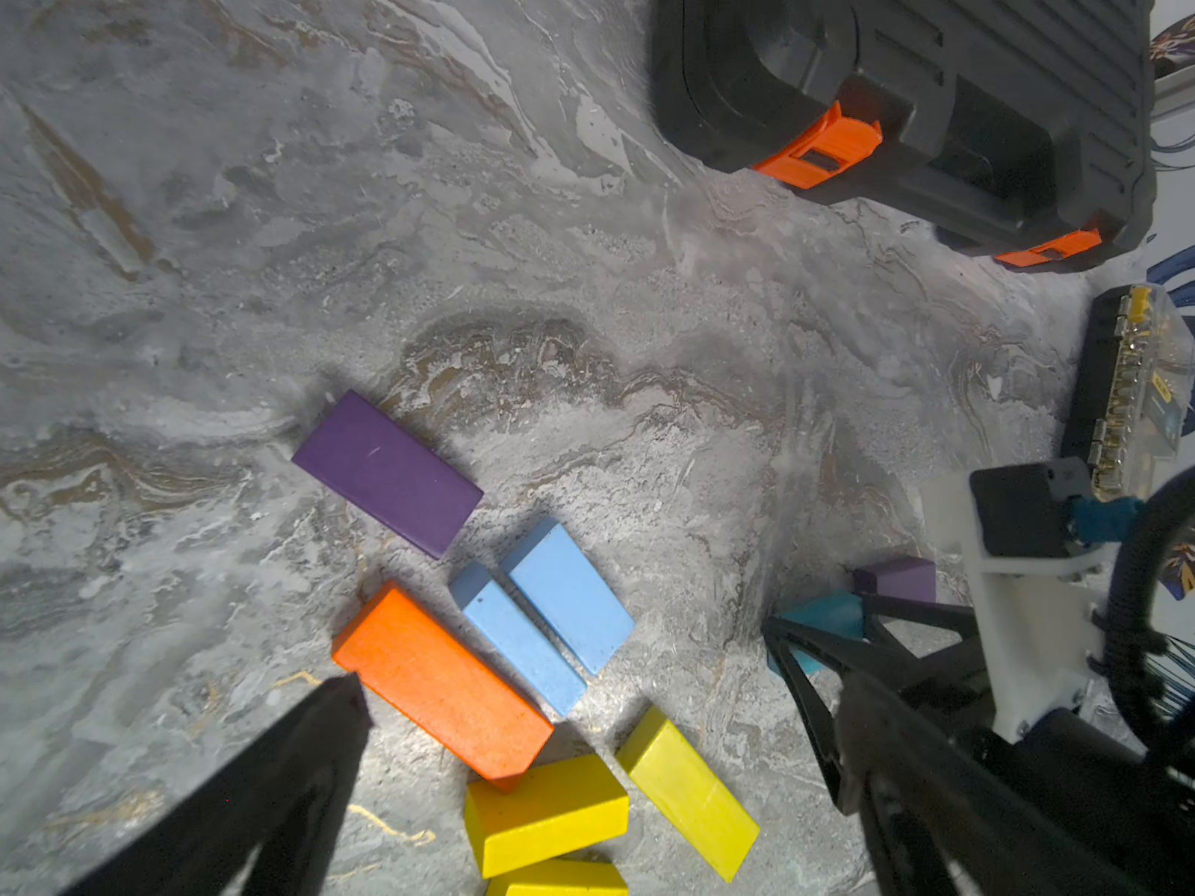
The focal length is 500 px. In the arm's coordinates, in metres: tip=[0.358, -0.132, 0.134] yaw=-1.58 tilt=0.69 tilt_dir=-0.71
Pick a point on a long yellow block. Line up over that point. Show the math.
Long yellow block: pixel (683, 788)
Spot straight below the gripper: (474, 582)
Offset right in the image: about 0.101 m
Offset up in the image: about -0.105 m
Image right, in the arm's axes = (cos(yaw), sin(yaw)) = (cos(-1.58), sin(-1.58)) = (-0.009, -1.000)
Image up, in the arm's axes = (-sin(yaw), cos(yaw)) = (1.000, -0.009)
Move = offset right * image right + offset up * image up = 0.101 * (-0.009, -1.000) + (-0.105) * (1.000, -0.009) = (-0.106, -0.100) m
Goal = tip + move = (0.358, -0.132) + (-0.106, -0.100) = (0.252, -0.232) m
Distance to move = sqrt((-0.106)^2 + (-0.100)^2) = 0.146 m
Lined up to begin with (within 0.02 m)? 0.146 >= 0.02, so no
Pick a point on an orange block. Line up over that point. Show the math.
Orange block: pixel (410, 661)
Spot straight below the gripper: (474, 582)
Offset right in the image: about -0.021 m
Offset up in the image: about -0.025 m
Image right, in the arm's axes = (cos(yaw), sin(yaw)) = (cos(-1.58), sin(-1.58)) = (-0.009, -1.000)
Image up, in the arm's axes = (-sin(yaw), cos(yaw)) = (1.000, -0.009)
Move = offset right * image right + offset up * image up = -0.021 * (-0.009, -1.000) + (-0.025) * (1.000, -0.009) = (-0.025, 0.021) m
Goal = tip + move = (0.358, -0.132) + (-0.025, 0.021) = (0.333, -0.111) m
Distance to move = sqrt((-0.025)^2 + 0.021^2) = 0.033 m
Lined up to begin with (within 0.02 m)? 0.033 >= 0.02, so no
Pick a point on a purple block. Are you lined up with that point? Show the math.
Purple block: pixel (365, 458)
Spot straight below the gripper: (474, 582)
Offset right in the image: about -0.036 m
Offset up in the image: about 0.043 m
Image right, in the arm's axes = (cos(yaw), sin(yaw)) = (cos(-1.58), sin(-1.58)) = (-0.009, -1.000)
Image up, in the arm's axes = (-sin(yaw), cos(yaw)) = (1.000, -0.009)
Move = offset right * image right + offset up * image up = -0.036 * (-0.009, -1.000) + 0.043 * (1.000, -0.009) = (0.043, 0.036) m
Goal = tip + move = (0.358, -0.132) + (0.043, 0.036) = (0.401, -0.096) m
Distance to move = sqrt(0.043^2 + 0.036^2) = 0.056 m
Lined up (within 0.02 m)? 0.056 >= 0.02, so no
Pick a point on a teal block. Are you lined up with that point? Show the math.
Teal block: pixel (833, 614)
Spot straight below the gripper: (474, 582)
Offset right in the image: about 0.200 m
Offset up in the image: about -0.041 m
Image right, in the arm's axes = (cos(yaw), sin(yaw)) = (cos(-1.58), sin(-1.58)) = (-0.009, -1.000)
Image up, in the arm's axes = (-sin(yaw), cos(yaw)) = (1.000, -0.009)
Move = offset right * image right + offset up * image up = 0.200 * (-0.009, -1.000) + (-0.041) * (1.000, -0.009) = (-0.043, -0.200) m
Goal = tip + move = (0.358, -0.132) + (-0.043, -0.200) = (0.315, -0.332) m
Distance to move = sqrt((-0.043)^2 + (-0.200)^2) = 0.205 m
Lined up (within 0.02 m)? 0.205 >= 0.02, so no
